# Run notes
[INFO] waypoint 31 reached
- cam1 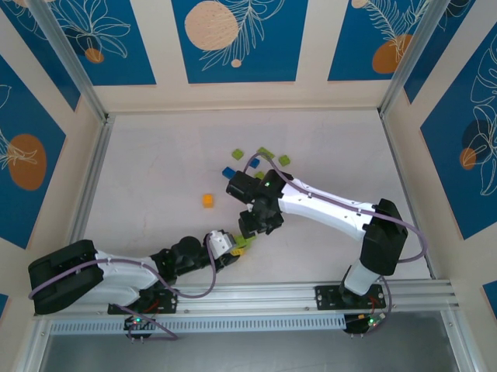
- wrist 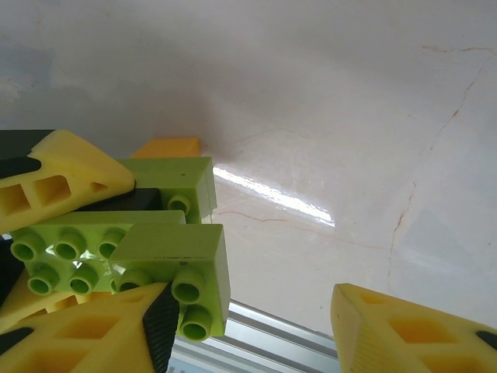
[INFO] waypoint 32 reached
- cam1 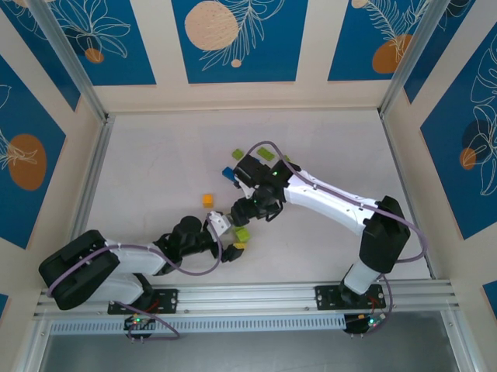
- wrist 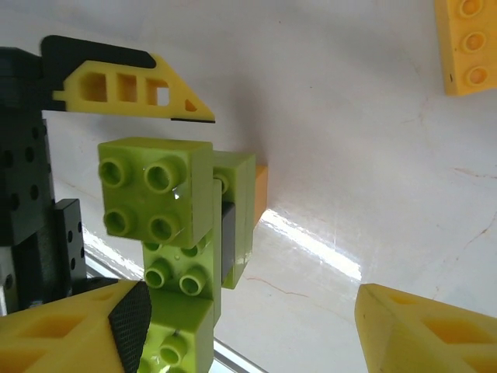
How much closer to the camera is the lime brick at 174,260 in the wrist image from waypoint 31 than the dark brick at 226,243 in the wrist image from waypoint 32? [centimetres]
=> 4.4 cm
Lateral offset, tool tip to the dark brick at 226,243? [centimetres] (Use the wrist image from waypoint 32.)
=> Left 1.0 cm
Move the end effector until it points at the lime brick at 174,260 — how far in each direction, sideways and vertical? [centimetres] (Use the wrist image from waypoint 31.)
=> Left 2.2 cm; up 1.4 cm
